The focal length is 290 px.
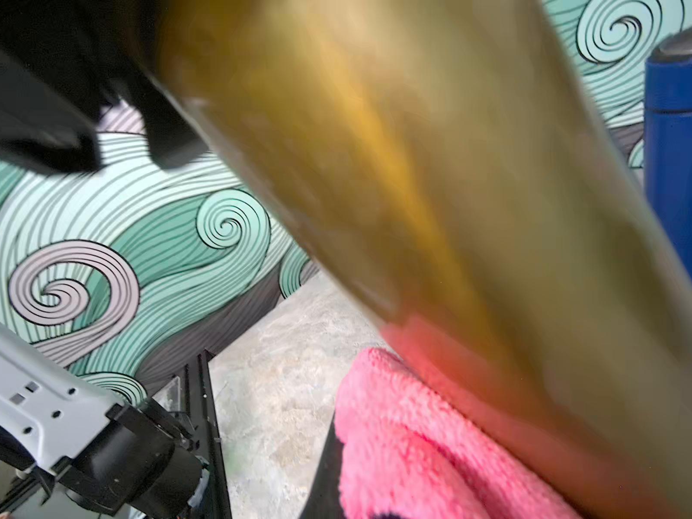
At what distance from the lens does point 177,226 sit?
59.3 cm

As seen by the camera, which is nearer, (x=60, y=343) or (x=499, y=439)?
(x=499, y=439)

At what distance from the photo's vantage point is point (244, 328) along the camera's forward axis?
27.40 inches

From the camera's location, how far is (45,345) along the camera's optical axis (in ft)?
1.736

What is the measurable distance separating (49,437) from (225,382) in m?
0.274

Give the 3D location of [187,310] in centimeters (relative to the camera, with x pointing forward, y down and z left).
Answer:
(63.7, 10.2, 33.8)

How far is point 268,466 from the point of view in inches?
14.03

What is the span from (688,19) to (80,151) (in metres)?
0.644

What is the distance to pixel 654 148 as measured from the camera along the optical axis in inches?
7.77

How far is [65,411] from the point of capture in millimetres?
276

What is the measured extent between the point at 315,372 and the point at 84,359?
45.8cm

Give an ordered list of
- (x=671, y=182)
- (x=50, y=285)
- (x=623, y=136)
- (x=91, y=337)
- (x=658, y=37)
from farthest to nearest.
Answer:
(x=91, y=337), (x=50, y=285), (x=623, y=136), (x=658, y=37), (x=671, y=182)

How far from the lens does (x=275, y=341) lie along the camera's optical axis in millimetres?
555

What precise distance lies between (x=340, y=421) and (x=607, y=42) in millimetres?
641

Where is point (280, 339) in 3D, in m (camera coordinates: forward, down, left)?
(0.551, 0.140, 0.122)

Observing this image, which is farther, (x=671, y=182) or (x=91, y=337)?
(x=91, y=337)

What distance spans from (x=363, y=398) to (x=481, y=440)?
0.088 ft

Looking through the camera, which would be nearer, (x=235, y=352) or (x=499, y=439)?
(x=499, y=439)

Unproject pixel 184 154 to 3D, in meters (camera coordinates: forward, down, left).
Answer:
(0.087, -0.029, 0.048)

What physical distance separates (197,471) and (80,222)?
433mm

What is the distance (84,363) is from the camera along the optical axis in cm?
56.2

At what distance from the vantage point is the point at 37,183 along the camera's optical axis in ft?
1.563

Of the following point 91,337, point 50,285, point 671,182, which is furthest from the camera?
point 91,337
